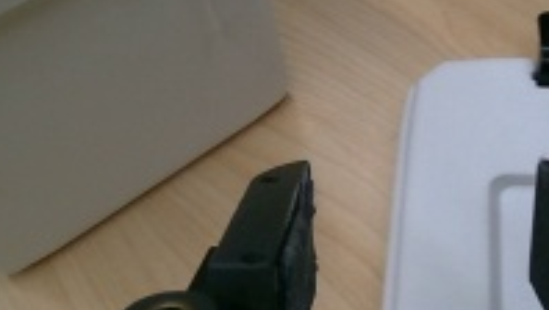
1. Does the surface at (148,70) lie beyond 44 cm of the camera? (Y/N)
N
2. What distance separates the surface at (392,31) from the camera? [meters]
0.308
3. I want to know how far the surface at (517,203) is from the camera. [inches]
8.5
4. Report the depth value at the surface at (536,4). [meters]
0.297
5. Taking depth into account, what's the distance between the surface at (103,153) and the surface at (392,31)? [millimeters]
153
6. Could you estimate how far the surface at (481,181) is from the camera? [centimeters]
22.0
